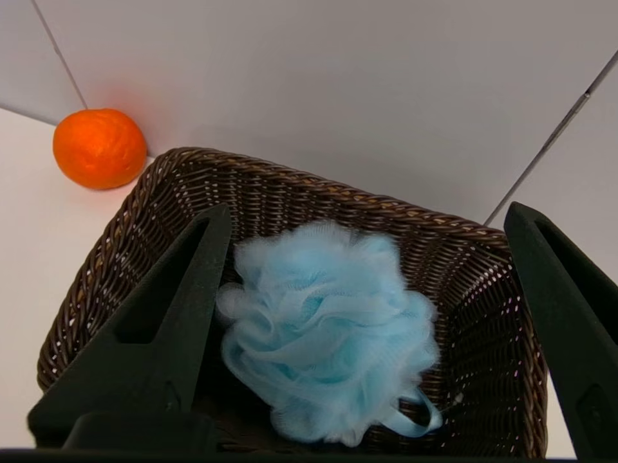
What depth would a depth sensor at the camera report for pixel [143, 181]? Use a full sentence.
Pixel [143, 181] appears at a camera distance of 34.0 cm.

Quick one: depth of pixel [172, 220]? Use a full sentence.
The picture puts pixel [172, 220] at a depth of 36.5 cm.

What's the z-distance of pixel [364, 73] from the camera? Use a full sentence.
Along the camera's viewing axis, pixel [364, 73] is 29.3 cm out.

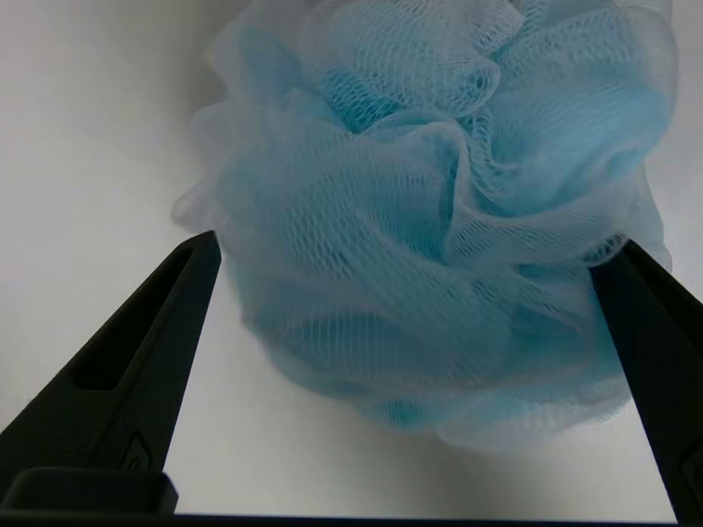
What depth would a depth sensor at the camera report for pixel [230, 413]? Use a full sentence.
Pixel [230, 413] appears at a camera distance of 24.1 cm.

Quick one: depth of pixel [627, 326]? Use a full sentence.
The picture puts pixel [627, 326] at a depth of 10.4 cm.

What's the z-distance of pixel [446, 452] from the camera? Use a full sentence.
Along the camera's viewing axis, pixel [446, 452] is 24.2 cm out.

